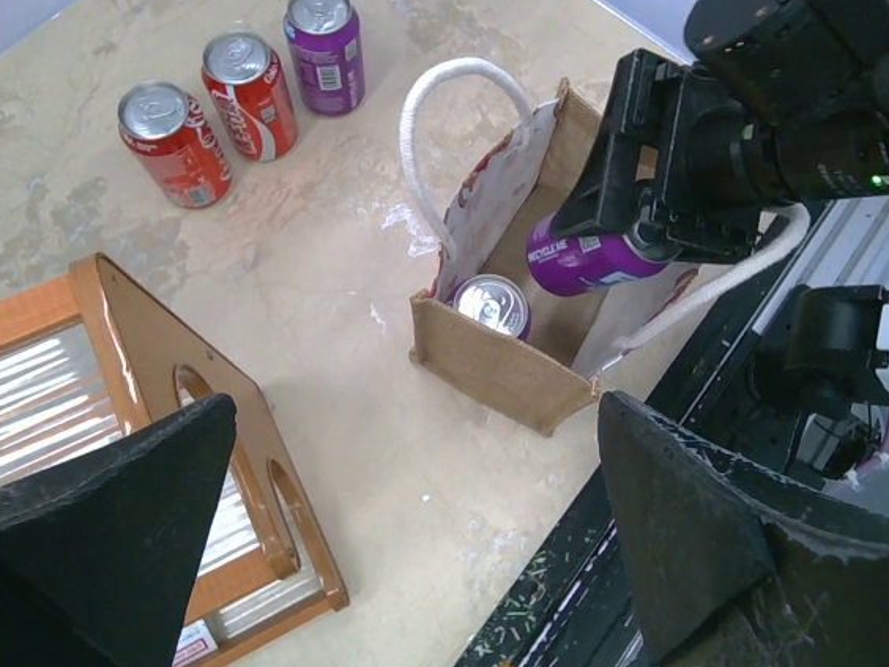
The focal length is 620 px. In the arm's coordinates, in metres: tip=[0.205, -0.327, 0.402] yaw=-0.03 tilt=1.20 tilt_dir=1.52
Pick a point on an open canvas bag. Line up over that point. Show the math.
Open canvas bag: pixel (494, 376)
Where the gripper would land: (406, 498)
Gap right in the image ≈ 0.064 m
Gap up in the image ≈ 0.083 m
Image right, in the arm's axes = (cos(yaw), sin(yaw)) = (cos(-0.03), sin(-0.03)) = (1.000, -0.030)
Image up, in the arm's axes = (-sin(yaw), cos(yaw)) = (0.030, 1.000)
Move = gap right × image right + gap up × image up = 0.064 × (1.000, -0.030) + 0.083 × (0.030, 1.000) = (0.066, 0.081) m
Target = tip + move = (0.205, -0.327) + (0.066, 0.081) = (0.271, -0.246) m
Length of the move = √(0.066² + 0.081²) = 0.104 m
Lined up to begin with (within 0.02 m)? 0.104 ≥ 0.02, so no
